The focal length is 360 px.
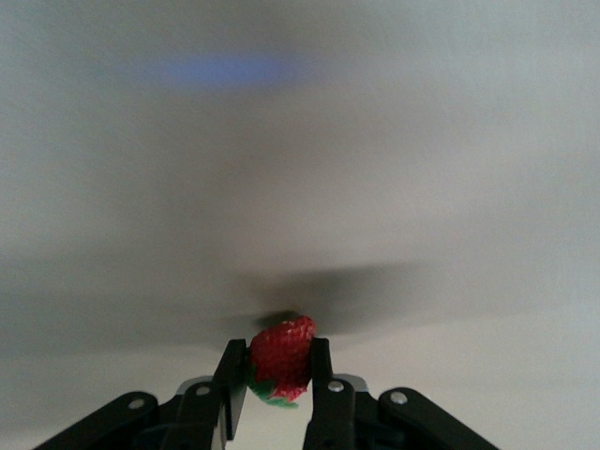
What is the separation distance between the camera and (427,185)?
131mm

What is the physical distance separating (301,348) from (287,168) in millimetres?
73

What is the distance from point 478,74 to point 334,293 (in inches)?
3.87

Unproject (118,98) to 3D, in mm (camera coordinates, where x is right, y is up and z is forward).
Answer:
(-56, 39, 110)

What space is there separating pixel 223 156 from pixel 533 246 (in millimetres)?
129

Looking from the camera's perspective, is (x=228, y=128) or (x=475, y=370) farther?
(x=475, y=370)

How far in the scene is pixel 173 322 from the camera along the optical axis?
16.3cm

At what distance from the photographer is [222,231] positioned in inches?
5.43

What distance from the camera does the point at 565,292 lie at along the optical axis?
0.164 m

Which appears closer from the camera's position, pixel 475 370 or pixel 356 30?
pixel 356 30

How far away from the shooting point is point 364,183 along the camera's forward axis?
130 mm

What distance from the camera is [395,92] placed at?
11.3cm

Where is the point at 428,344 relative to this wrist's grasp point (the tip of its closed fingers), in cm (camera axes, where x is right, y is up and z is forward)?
(7.4, 0.1, 1.6)

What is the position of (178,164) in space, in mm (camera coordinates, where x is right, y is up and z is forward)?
(-42, 21, 123)

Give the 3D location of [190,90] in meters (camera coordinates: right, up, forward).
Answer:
(-0.034, 0.041, 0.110)

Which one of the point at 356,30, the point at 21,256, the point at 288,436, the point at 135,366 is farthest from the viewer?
the point at 288,436

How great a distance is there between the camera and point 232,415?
4.92 inches

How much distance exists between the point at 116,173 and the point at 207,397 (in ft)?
0.262

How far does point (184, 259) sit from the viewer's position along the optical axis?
0.474 ft

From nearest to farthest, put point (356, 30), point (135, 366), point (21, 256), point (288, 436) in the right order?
point (356, 30)
point (21, 256)
point (135, 366)
point (288, 436)

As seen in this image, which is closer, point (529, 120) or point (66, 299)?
point (529, 120)

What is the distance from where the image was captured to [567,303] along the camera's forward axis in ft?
0.551

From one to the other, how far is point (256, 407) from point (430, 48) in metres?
0.193

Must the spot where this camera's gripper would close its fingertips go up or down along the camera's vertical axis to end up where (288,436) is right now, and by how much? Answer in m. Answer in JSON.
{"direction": "down", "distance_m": 0.069}

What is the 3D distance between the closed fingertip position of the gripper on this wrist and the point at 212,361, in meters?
0.038

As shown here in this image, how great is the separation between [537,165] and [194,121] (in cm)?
12.0

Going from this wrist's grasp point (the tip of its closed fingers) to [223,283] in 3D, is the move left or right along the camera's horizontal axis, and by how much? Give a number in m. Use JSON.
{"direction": "left", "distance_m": 0.022}
